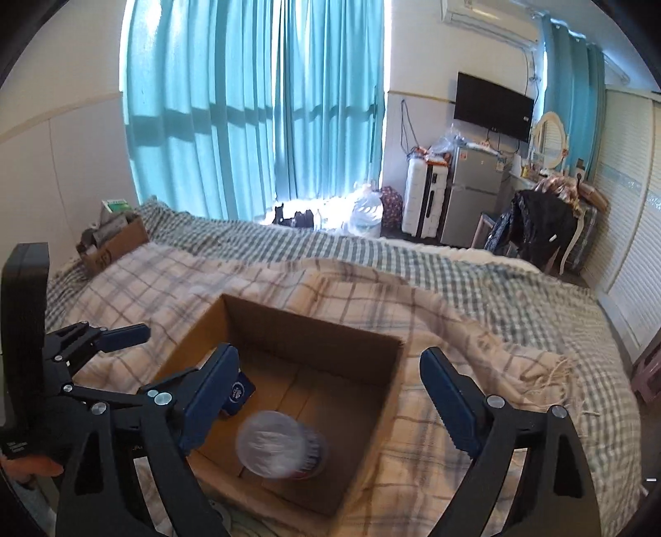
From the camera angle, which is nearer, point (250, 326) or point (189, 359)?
point (189, 359)

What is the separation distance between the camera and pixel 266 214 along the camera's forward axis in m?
2.08

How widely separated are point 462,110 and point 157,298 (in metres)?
2.24

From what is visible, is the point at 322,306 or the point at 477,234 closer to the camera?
the point at 322,306

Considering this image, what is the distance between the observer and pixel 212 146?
1224mm

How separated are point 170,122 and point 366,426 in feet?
4.44

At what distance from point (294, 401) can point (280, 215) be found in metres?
1.93

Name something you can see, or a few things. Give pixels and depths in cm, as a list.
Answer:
- tissue pack (242, 390): 27.6 cm
- container (281, 444): 18.0 cm

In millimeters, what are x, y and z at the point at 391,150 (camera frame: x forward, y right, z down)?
(1956, 524, -1082)

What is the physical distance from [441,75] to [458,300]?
6.765 ft

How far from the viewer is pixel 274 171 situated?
2.19 metres

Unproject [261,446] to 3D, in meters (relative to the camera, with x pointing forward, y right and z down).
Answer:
(0.178, -0.059, 0.145)

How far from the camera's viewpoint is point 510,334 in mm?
335

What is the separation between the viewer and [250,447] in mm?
177

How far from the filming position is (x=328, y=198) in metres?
2.40

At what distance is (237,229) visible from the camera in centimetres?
63.6

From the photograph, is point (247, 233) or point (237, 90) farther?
point (237, 90)

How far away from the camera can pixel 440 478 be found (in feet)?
0.64
